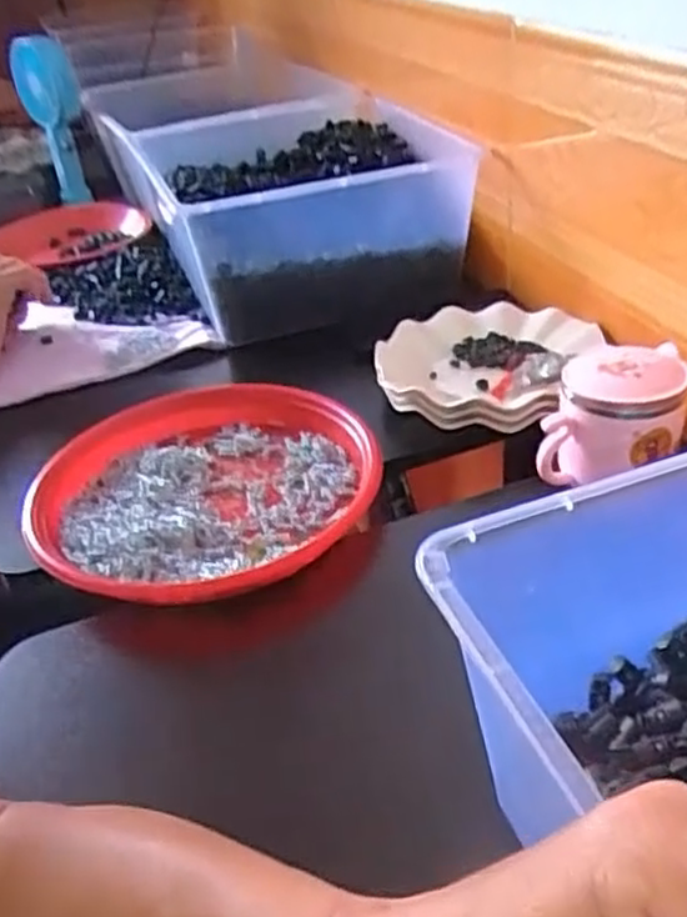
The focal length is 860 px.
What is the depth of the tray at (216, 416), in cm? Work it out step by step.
Opposite edges: (21, 529), (382, 458)
Real size ≈ 26.2 cm
Size in the image = √((382 - 21)² + (529 - 458)²) = 368 px
Depth = focal length × real size / size in the image = 860 × 26.2 / 368 = 61.2 cm
